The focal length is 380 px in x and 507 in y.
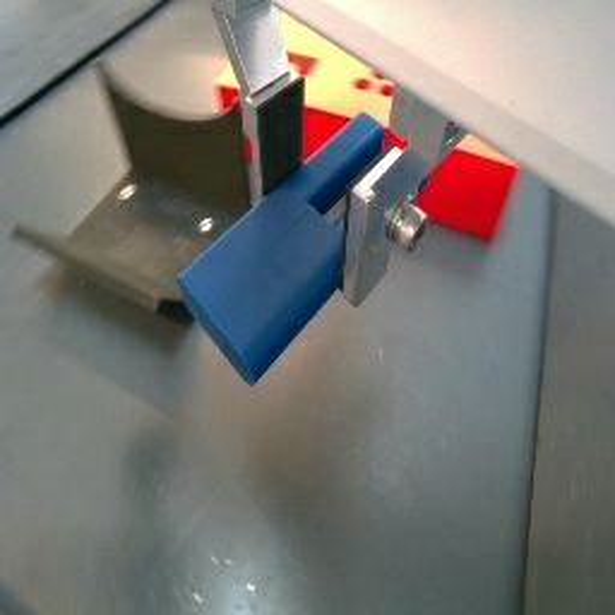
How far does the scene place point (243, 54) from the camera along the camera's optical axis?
12.8 centimetres

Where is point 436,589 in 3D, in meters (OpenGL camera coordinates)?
(0.062, -0.096, -0.169)

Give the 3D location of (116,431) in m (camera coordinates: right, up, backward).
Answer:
(-0.104, -0.053, -0.212)

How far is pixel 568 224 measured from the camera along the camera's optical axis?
25.9 cm

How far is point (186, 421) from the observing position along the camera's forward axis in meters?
0.213

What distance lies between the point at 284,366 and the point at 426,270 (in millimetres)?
113

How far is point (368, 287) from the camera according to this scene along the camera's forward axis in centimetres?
13.9

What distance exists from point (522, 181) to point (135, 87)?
38.8 cm

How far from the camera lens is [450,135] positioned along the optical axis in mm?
105

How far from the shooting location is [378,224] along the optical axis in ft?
0.394

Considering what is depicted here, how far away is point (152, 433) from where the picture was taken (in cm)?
21.0

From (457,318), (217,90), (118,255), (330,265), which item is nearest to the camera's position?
(330,265)

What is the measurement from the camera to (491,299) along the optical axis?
24.8 cm

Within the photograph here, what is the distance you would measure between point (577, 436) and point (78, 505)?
250 mm

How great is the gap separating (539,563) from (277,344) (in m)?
0.138

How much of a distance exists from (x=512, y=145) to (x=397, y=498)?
15.6cm

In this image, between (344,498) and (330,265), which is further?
(344,498)

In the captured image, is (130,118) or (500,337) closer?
(500,337)

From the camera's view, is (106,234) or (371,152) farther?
(106,234)

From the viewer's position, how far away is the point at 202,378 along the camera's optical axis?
0.742ft

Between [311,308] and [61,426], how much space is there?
0.170 m

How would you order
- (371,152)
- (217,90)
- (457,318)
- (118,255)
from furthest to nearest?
(217,90) > (118,255) > (457,318) > (371,152)

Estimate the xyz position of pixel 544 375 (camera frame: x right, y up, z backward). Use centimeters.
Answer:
(13.7, -2.9, -20.9)
